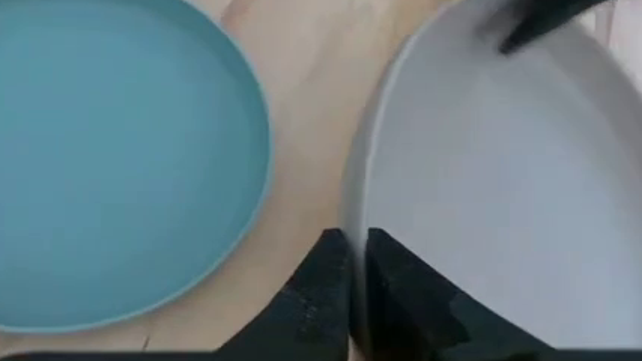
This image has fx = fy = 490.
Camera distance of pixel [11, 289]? around 20.2 centimetres
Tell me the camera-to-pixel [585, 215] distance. around 17.3 centimetres
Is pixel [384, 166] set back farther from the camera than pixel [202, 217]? no
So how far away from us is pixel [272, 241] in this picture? around 25.2 centimetres
